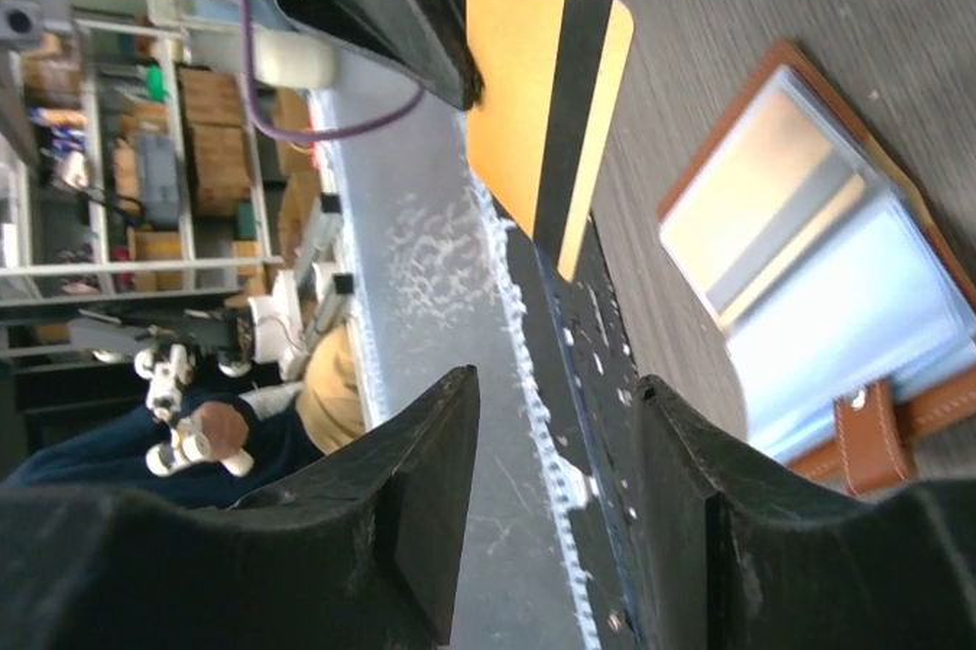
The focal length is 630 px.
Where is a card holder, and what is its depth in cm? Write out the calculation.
Pixel: (788, 143)
Endpoints: (723, 332), (926, 211)
Apparent size = √((926 - 723)² + (332 - 211)²) = 236 px
Physical size ≈ 9.4 cm
Depth = focal length · physical size / apparent size = 630 · 9.4 / 236 = 25.1 cm
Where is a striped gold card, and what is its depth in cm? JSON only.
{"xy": [550, 25], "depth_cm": 12.8}
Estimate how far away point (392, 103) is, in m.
0.633
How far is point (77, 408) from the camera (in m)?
3.968
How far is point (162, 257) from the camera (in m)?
3.443
